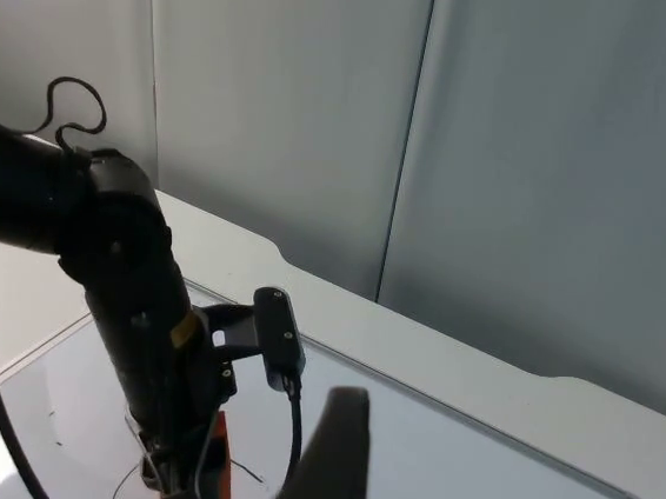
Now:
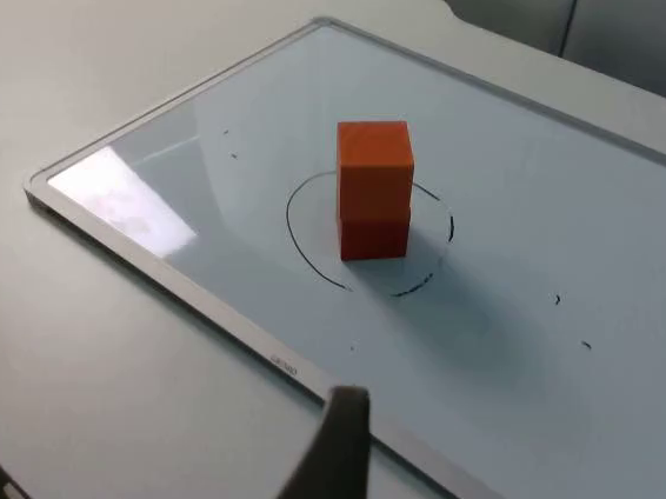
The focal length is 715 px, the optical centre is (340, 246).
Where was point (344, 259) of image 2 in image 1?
out of view
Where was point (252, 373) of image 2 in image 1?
out of view
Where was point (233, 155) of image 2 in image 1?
[59, 443]
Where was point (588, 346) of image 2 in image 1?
out of view
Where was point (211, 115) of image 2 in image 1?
[38, 393]
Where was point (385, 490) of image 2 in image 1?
out of view
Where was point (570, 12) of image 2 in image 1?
[382, 258]
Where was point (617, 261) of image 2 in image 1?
out of view
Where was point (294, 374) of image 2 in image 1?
out of view
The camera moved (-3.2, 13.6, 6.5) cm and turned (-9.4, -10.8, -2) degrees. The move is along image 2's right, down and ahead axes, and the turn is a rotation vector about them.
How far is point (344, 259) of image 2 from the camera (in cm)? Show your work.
Match in image 1: out of view, so can't triangulate
Depth by eye ≈ 53.6 cm
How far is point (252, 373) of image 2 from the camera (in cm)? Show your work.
Match in image 1: out of view, so can't triangulate
Depth by eye ≈ 47.5 cm
